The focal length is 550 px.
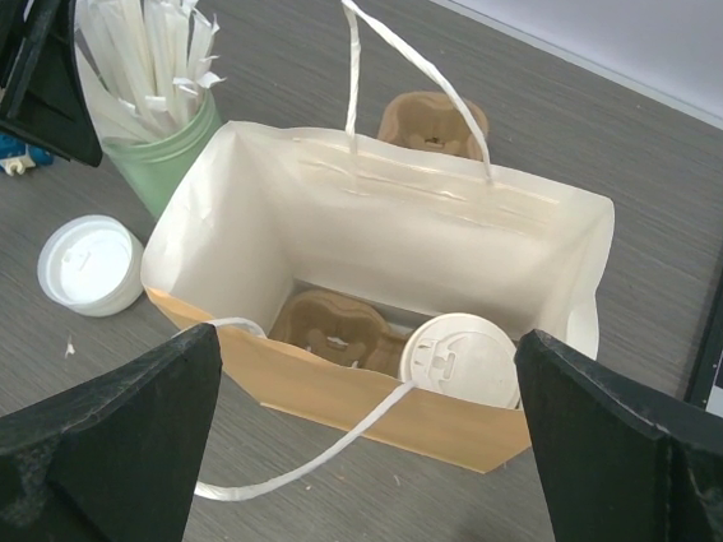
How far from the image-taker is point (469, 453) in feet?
1.309

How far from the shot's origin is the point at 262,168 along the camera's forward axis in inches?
13.46

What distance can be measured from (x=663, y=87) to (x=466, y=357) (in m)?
0.478

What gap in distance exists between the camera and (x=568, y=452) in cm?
11.0

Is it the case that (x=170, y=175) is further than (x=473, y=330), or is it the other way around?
(x=170, y=175)

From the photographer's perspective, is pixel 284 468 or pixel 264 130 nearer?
pixel 264 130

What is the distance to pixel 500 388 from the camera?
383 millimetres

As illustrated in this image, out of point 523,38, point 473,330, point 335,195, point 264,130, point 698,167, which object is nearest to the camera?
point 264,130

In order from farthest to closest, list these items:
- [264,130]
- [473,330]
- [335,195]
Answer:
[473,330]
[335,195]
[264,130]

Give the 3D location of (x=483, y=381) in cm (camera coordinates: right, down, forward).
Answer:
(8.6, 7.8, 38.5)

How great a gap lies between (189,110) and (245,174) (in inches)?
6.15

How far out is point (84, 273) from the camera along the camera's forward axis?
52.5cm

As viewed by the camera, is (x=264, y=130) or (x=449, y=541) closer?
(x=264, y=130)

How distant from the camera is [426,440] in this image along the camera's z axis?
0.413 m

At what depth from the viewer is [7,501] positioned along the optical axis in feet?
0.213

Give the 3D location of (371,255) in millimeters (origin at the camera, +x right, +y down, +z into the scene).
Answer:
(8, -11, 413)

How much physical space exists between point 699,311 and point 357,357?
34.1 cm

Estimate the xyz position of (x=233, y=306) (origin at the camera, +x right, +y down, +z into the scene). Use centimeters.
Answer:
(-8.5, 2.4, 37.3)

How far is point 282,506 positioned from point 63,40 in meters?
0.384

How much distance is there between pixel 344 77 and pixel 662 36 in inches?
14.46

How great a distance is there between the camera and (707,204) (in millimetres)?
578

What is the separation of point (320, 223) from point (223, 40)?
1.448ft

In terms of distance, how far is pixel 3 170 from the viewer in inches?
24.60
